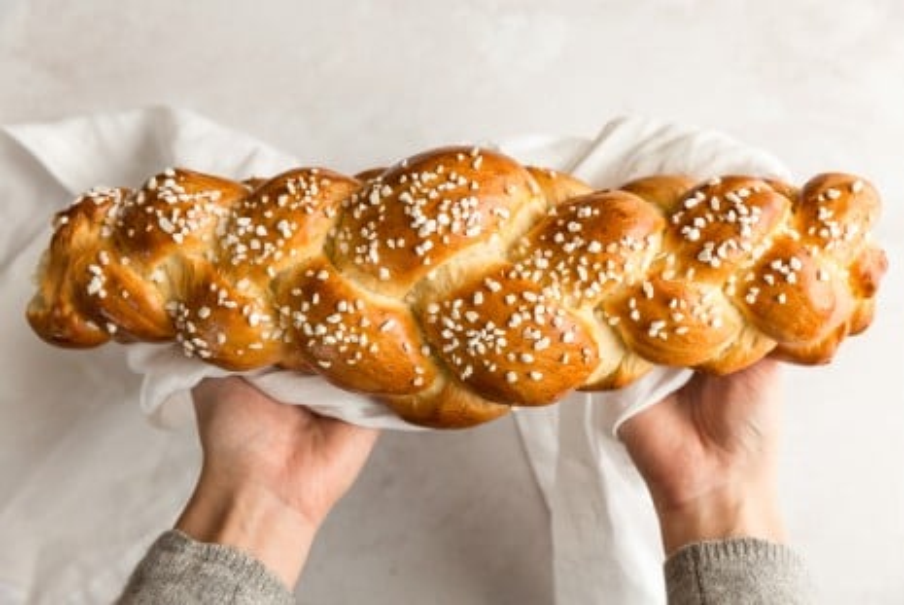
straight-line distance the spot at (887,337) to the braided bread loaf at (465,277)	0.294 m
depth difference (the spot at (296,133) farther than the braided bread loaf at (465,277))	0.192 m
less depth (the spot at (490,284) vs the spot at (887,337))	the spot at (490,284)
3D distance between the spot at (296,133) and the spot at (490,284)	0.239 m
